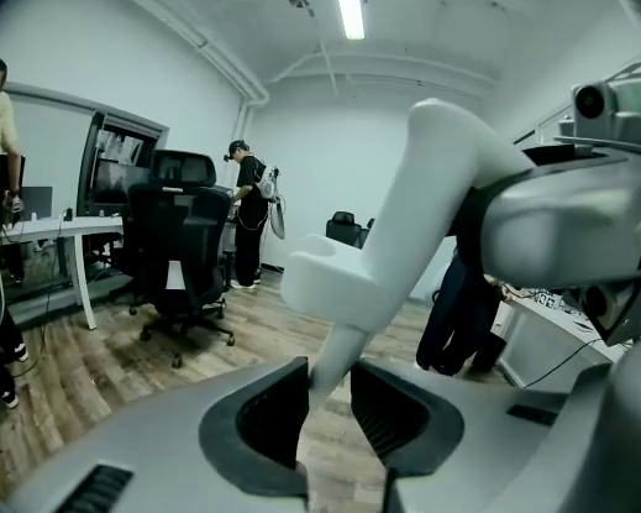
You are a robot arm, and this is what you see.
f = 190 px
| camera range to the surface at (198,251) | 0.88 meters |
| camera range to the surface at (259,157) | 2.90 meters |
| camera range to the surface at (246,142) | 2.92 meters |
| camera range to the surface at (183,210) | 0.76 meters |
